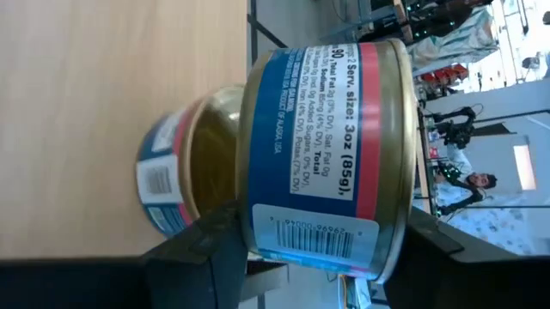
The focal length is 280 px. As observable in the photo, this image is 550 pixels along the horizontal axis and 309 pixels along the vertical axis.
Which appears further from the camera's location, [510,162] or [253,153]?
[510,162]

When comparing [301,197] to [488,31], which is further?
[488,31]

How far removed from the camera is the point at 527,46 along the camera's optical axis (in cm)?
335.2

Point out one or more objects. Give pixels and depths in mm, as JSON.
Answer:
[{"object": "held can", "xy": [318, 154], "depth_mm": 71}, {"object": "like-labelled tin", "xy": [176, 175], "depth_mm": 123}]

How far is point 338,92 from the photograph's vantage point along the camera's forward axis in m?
0.074

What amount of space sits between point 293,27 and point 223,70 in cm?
246.5

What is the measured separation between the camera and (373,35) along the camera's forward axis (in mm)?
3180

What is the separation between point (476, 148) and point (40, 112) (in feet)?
13.692

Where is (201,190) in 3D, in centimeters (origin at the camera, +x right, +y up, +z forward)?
(-3.2, -1.5, 12.1)

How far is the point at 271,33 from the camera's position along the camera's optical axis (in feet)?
6.941

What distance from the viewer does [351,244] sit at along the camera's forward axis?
0.075 m

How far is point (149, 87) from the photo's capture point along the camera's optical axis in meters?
0.150

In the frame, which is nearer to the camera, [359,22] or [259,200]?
[259,200]

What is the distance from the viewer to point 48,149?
0.356 feet

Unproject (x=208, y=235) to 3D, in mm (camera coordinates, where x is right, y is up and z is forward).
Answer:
(-16, -19, 67)

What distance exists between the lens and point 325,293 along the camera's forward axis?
236.6 centimetres

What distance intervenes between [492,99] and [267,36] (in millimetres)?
3097
